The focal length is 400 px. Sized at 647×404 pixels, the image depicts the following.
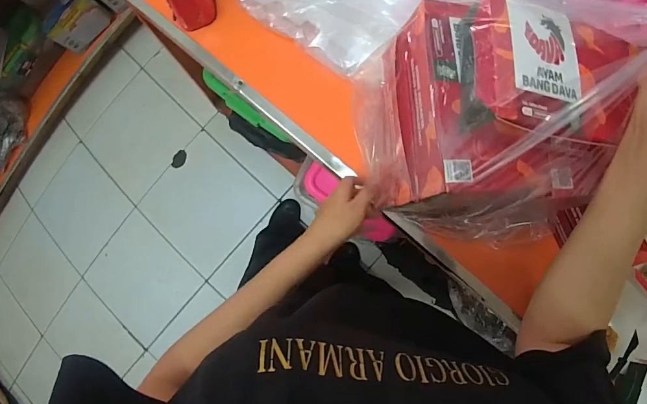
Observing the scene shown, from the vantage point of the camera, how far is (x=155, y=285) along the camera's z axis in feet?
4.59

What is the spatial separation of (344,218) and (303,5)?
30.5 cm

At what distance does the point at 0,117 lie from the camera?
115.5 centimetres

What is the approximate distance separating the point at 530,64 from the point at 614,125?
9.3 centimetres

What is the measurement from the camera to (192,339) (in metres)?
0.39

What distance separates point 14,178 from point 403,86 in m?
1.77

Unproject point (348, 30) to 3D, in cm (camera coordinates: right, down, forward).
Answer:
(3.6, -24.8, 53.7)

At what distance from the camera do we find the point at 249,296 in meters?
0.40

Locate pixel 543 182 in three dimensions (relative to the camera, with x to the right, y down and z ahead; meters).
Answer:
(0.193, -0.015, 0.311)

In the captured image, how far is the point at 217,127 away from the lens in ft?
4.82

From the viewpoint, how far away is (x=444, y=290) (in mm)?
1296

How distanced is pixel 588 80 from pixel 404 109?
0.17 m

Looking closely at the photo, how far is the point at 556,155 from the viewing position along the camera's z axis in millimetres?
309

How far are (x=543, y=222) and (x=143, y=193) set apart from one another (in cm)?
137.7

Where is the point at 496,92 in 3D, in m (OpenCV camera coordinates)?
(0.119, -0.075, 0.248)

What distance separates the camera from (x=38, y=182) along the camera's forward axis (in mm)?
1436

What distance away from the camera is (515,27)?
25.2 centimetres
